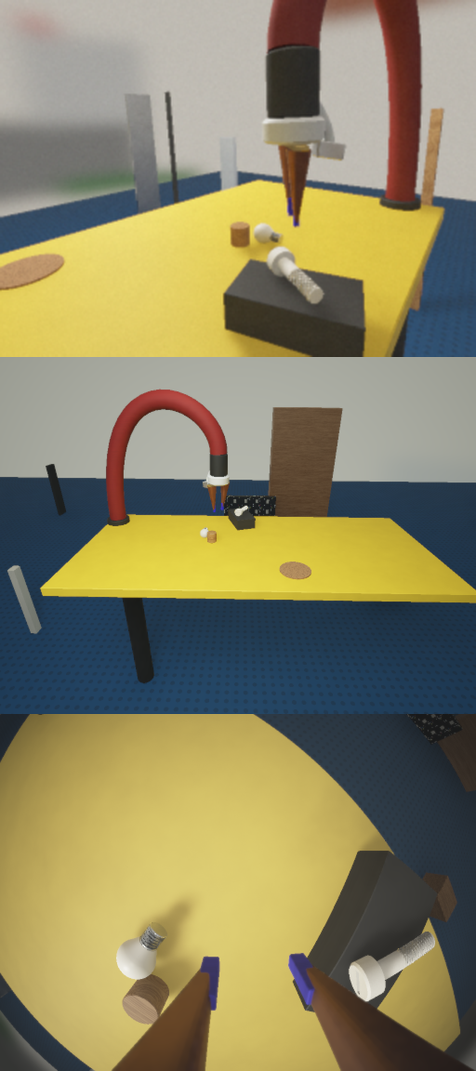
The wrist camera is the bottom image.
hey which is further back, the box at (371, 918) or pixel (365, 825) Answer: Pixel (365, 825).
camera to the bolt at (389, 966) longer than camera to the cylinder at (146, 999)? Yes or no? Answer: No.
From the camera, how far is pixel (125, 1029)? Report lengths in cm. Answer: Around 19.1cm.
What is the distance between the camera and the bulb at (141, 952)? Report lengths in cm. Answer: Around 14.3cm.
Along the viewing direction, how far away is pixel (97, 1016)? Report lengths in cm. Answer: Around 18.9cm.
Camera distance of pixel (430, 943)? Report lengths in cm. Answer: Around 10.5cm.
